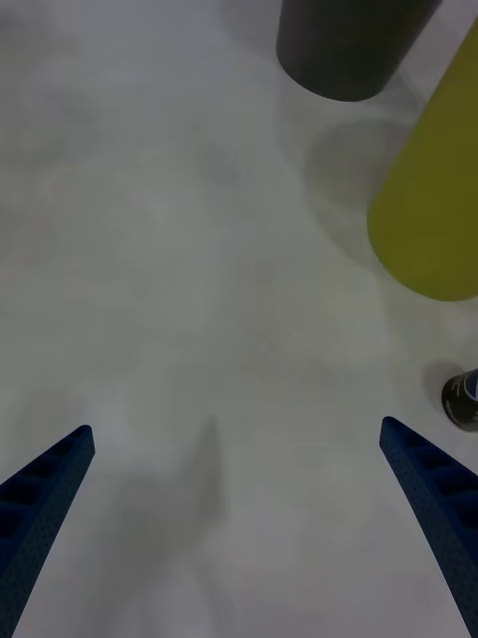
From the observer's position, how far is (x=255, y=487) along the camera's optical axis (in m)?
0.301

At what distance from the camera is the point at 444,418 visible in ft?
1.149

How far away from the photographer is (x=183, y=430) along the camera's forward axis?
306 millimetres

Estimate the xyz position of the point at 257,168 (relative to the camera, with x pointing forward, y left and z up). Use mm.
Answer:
(418, -24, 164)

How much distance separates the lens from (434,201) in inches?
12.03

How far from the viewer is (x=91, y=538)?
0.266m

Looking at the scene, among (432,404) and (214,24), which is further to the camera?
(214,24)

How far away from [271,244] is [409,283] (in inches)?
5.64

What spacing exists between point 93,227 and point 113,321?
0.094m

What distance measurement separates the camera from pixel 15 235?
33.7cm

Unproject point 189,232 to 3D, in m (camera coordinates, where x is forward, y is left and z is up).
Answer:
(0.373, 0.043, 0.085)

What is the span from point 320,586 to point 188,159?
0.400 m

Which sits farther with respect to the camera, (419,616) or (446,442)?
(446,442)

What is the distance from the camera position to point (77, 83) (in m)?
0.413

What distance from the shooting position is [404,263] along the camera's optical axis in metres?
0.373

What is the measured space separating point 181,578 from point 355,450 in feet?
0.541

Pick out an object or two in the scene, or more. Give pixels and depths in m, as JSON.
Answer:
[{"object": "can", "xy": [462, 400], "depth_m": 0.329}]

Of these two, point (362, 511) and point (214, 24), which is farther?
point (214, 24)
